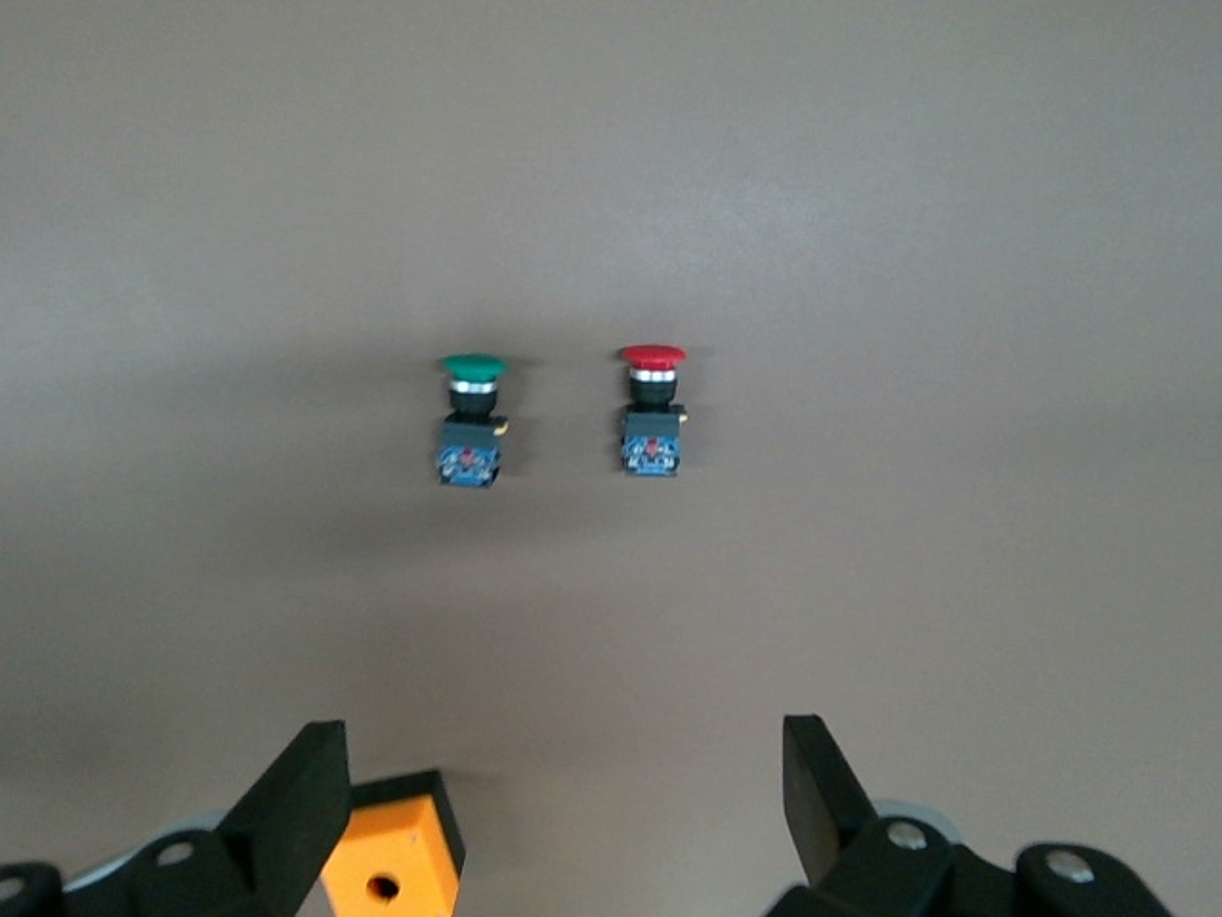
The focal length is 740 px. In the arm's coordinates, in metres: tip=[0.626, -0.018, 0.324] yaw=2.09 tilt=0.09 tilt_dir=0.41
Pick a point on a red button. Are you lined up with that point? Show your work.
Red button: at (650, 411)
Spot straight below the gripper: (598, 448)
Error right in the image ≈ 0.033 m
Error up in the image ≈ 0.027 m
Image right, in the arm's axes = (cos(yaw), sin(yaw)) = (cos(2.09), sin(2.09)) = (-0.496, 0.868)
Image up, in the arm's axes = (-sin(yaw), cos(yaw)) = (-0.868, -0.496)
Move = error right * image right + error up * image up = 0.033 * (-0.496, 0.868) + 0.027 * (-0.868, -0.496) = (-0.040, 0.015) m
Target = tip + move = (0.626, -0.018) + (-0.040, 0.015) = (0.586, -0.003) m
Distance to move = sqrt((-0.040)^2 + 0.015^2) = 0.043 m
Lined up (within 0.02 m)? 0.043 >= 0.02, so no
